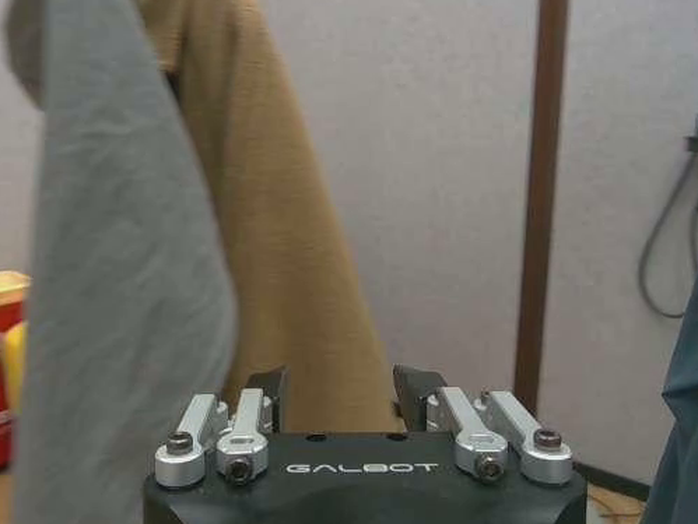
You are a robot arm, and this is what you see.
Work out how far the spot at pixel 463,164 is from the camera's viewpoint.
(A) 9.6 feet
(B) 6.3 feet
(B)
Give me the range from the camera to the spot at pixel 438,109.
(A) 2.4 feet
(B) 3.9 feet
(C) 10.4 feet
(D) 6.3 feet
(D)
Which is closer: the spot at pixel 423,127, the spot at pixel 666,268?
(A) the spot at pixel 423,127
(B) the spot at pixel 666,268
(B)
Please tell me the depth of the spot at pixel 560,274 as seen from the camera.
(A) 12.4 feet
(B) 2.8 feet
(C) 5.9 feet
(C)
